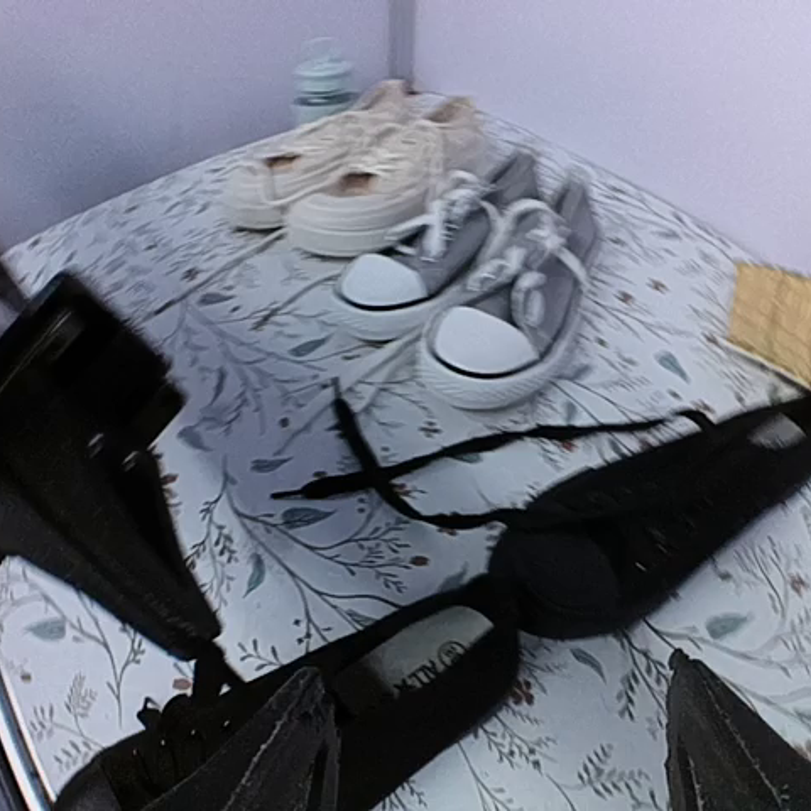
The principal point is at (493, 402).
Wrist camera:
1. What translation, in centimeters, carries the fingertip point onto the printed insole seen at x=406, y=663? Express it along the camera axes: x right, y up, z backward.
-3.7, -5.5, -12.5
